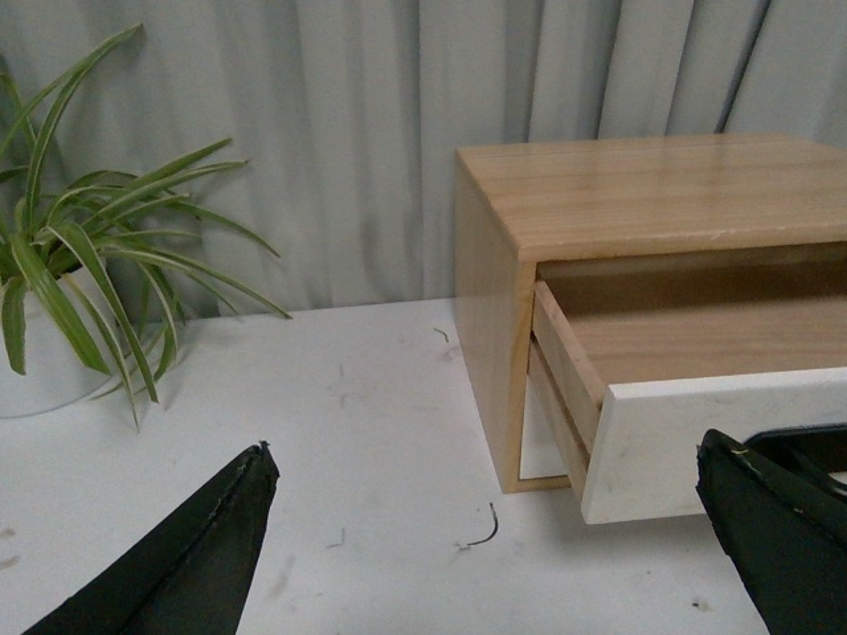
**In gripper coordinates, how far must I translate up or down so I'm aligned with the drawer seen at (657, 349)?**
It's 12.3 centimeters down.

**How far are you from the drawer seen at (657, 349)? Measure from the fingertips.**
Around 29.5 centimeters to the drawer seen at (657, 349).

